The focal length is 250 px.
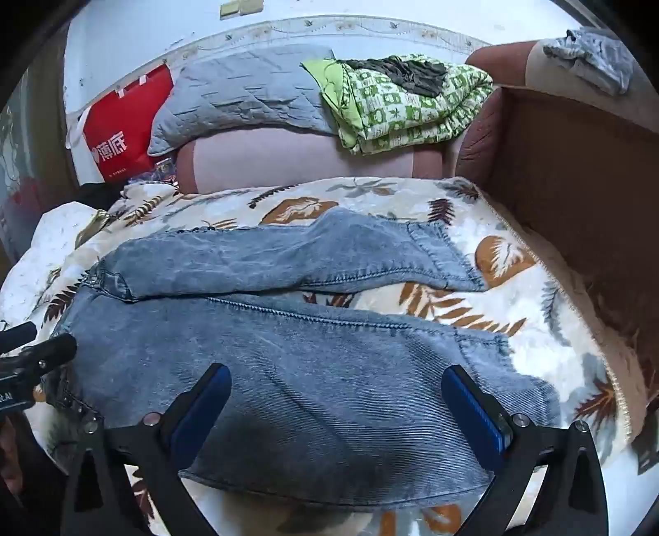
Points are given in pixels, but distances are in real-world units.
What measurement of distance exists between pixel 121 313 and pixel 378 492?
33.9cm

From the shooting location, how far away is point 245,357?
218mm

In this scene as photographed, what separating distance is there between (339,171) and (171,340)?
55.9 centimetres

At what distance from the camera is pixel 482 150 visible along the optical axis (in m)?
0.54

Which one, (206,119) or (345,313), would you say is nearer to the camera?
(345,313)

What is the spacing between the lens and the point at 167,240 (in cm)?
30.5

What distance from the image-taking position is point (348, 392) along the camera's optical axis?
0.619ft

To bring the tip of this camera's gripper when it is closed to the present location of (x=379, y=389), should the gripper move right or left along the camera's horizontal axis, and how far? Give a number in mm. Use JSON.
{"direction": "right", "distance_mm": 35}

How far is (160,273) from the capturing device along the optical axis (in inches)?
10.53

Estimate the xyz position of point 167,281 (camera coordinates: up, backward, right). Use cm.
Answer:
(1.1, -26.3, -20.4)

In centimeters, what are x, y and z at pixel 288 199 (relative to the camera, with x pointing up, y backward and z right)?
(18.8, -49.9, -9.5)

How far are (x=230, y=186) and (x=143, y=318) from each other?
1.651 ft

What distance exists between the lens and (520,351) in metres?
0.21

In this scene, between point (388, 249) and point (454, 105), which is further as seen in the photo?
point (454, 105)

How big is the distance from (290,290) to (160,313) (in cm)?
16.5

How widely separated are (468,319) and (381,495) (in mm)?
200

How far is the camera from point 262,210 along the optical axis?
0.46 meters

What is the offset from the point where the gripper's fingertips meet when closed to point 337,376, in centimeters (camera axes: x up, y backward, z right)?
(-3.4, -7.2, 0.2)

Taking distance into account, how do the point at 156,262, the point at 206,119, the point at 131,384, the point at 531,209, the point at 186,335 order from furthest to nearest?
the point at 206,119 > the point at 531,209 > the point at 156,262 > the point at 186,335 > the point at 131,384

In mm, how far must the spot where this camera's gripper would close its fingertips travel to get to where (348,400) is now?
73

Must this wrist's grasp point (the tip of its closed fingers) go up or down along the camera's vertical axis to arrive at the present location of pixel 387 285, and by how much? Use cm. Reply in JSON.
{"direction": "up", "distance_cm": 4.2}

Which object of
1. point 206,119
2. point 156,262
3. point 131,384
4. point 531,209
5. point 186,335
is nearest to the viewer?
point 131,384

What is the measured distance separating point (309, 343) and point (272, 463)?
113 millimetres

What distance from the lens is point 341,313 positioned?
9.87 inches

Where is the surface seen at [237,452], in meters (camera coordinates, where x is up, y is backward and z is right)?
(-0.115, -0.145, -0.069)

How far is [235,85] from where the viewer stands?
480 millimetres

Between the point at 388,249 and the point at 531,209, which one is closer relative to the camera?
the point at 388,249
